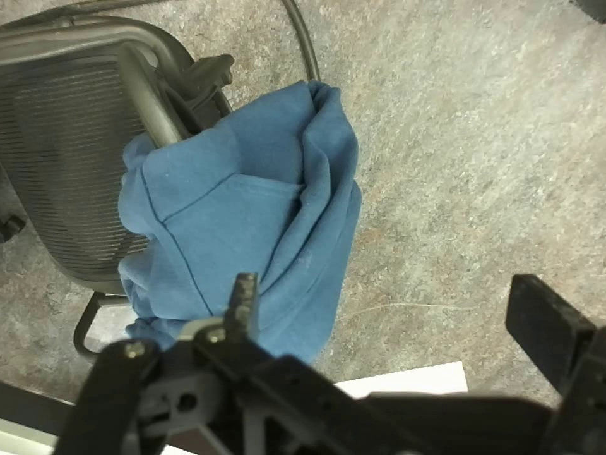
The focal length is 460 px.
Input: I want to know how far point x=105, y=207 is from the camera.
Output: 37.4 inches.
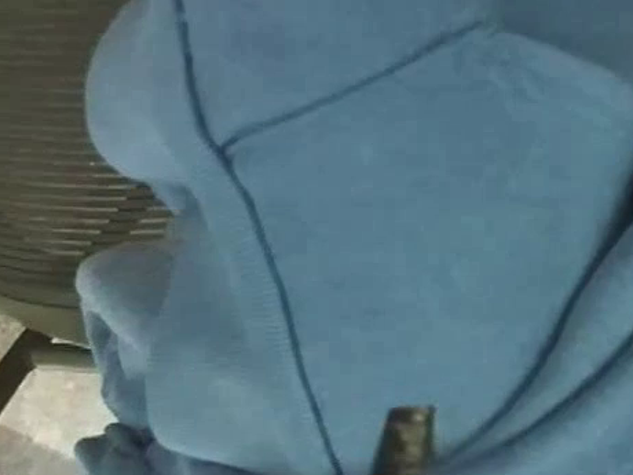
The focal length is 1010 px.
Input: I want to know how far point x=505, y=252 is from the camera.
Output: 8.7 inches.
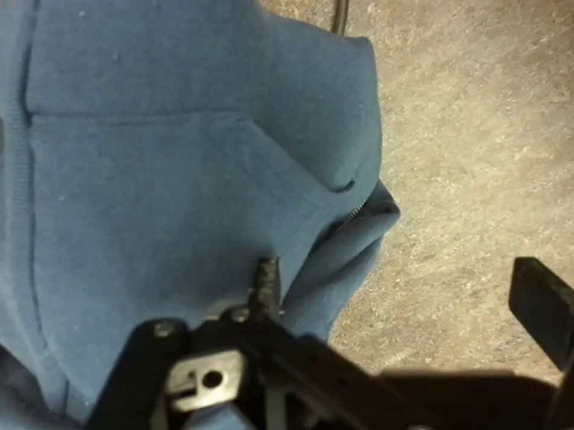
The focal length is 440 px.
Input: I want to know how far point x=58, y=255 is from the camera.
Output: 5.9 inches.
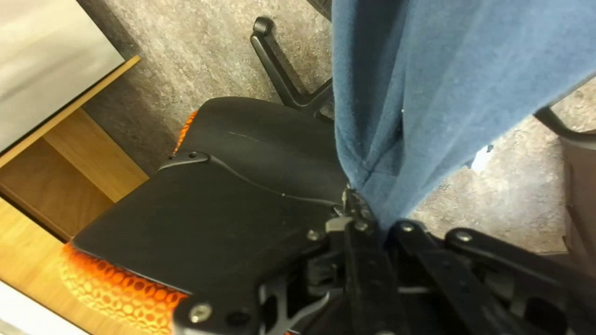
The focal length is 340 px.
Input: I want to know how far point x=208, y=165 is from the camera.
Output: 25.9 inches.
